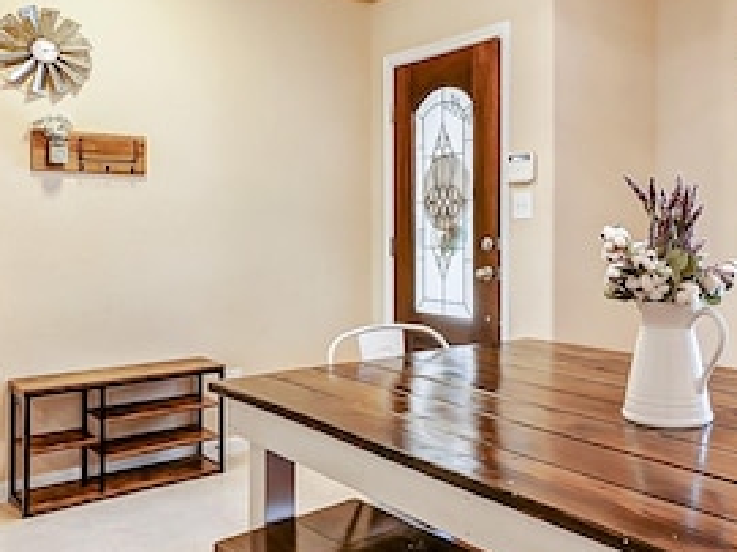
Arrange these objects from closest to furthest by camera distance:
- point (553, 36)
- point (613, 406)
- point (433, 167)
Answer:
point (613, 406) < point (553, 36) < point (433, 167)

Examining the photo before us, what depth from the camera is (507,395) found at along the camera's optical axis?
73.5 inches

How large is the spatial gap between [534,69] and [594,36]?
363mm

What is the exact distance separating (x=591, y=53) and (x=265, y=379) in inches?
88.3

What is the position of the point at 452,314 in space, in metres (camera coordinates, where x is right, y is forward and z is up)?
(0.47, 3.98, -0.19)

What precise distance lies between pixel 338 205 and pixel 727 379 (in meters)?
2.92

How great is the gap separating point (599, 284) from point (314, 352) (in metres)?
1.78

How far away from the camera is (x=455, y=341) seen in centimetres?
395

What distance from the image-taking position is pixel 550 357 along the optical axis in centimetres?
237

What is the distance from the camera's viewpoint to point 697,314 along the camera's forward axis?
58.7 inches

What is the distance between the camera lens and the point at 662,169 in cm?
364

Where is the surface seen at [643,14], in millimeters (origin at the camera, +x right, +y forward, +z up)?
(1401, 3619, 1329)

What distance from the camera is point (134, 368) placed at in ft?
13.0

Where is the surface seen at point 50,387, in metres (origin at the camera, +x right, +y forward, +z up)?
(-1.31, 3.62, -0.47)

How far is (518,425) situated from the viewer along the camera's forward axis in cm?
159

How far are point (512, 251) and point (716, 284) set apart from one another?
6.83ft

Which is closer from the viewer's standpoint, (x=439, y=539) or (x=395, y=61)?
(x=439, y=539)

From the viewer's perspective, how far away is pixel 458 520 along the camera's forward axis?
1.35 metres

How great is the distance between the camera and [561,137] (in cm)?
334

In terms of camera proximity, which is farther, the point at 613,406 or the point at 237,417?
the point at 237,417

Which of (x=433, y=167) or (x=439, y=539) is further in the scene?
(x=433, y=167)

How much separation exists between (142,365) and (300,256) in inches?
39.3

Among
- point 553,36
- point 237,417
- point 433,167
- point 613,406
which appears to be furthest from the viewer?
point 433,167
